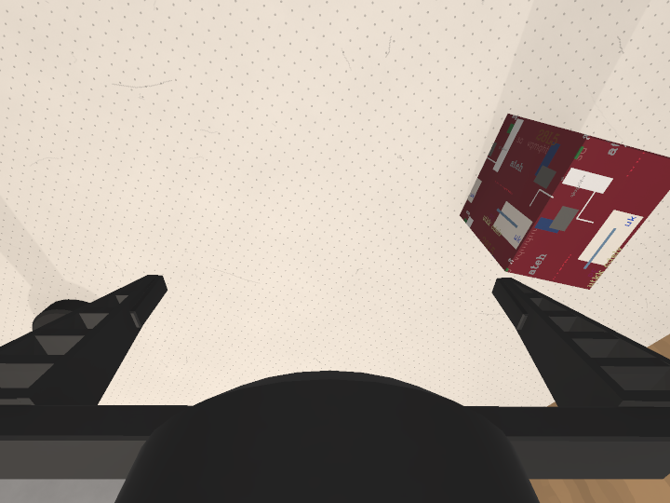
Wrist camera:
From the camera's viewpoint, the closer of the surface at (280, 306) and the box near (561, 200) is the box near (561, 200).
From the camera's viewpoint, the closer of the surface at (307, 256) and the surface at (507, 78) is the surface at (507, 78).
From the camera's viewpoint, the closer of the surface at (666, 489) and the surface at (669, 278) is the surface at (669, 278).
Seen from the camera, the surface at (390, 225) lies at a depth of 29.7 centimetres.
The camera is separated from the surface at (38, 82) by 24.0 centimetres.
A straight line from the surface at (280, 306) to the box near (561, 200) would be 26.9 centimetres long.
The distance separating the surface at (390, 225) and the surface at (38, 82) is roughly 30.3 centimetres.
